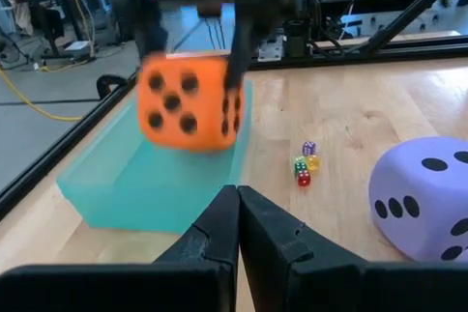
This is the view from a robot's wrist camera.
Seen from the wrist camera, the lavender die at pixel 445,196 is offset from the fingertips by 15 cm right.
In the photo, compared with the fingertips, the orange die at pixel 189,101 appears higher.
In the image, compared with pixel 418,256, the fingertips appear higher.
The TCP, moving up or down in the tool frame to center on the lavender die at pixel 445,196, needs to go 5 cm down.
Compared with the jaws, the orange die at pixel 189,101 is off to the left.
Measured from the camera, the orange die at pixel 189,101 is 27 cm away.
